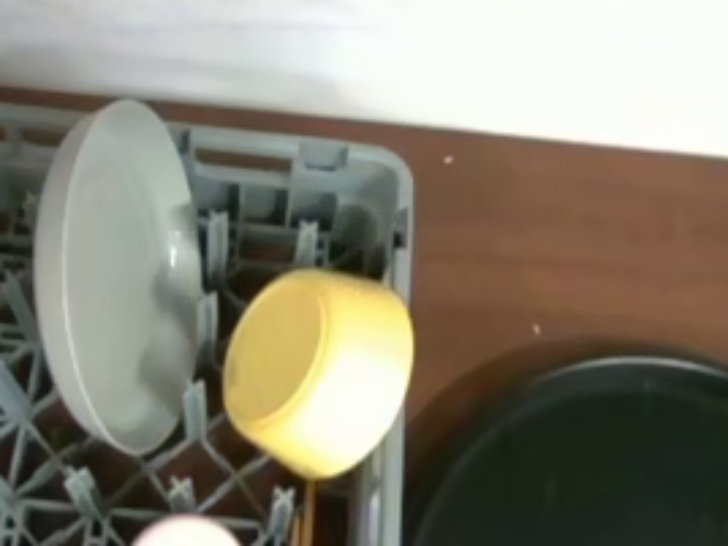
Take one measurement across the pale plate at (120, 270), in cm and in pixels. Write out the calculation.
Real size ≈ 17.8 cm
Opposite edges: (118, 101), (118, 449)
Apparent size = 449 - 101 = 348 px
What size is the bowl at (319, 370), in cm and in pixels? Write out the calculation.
Real size ≈ 10.9 cm
Opposite edges: (292, 470), (341, 272)
Apparent size = √((341 - 292)² + (470 - 272)²) = 204 px
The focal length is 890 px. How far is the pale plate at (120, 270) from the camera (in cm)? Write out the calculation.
Distance = focal length × real size / apparent size = 890 × 17.8 / 348 = 45.5 cm
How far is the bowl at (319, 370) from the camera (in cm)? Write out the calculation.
Distance = focal length × real size / apparent size = 890 × 10.9 / 204 = 47.6 cm
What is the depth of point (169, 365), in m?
0.54
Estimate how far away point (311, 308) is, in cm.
46.2
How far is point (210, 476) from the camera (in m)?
0.54
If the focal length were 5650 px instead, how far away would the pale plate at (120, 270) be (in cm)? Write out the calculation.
Distance = focal length × real size / apparent size = 5650 × 17.8 / 348 = 289.0 cm
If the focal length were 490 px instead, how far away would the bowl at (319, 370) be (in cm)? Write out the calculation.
Distance = focal length × real size / apparent size = 490 × 10.9 / 204 = 26.2 cm
